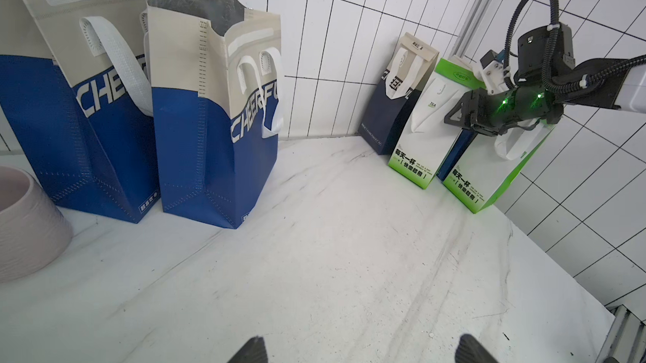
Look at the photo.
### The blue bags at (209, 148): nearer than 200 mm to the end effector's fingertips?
no

